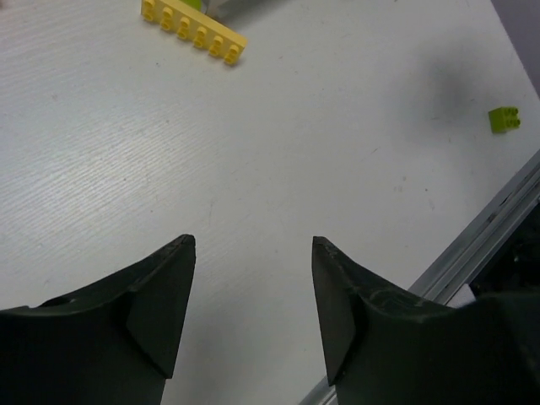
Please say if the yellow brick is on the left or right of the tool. Pretty sure it's left.
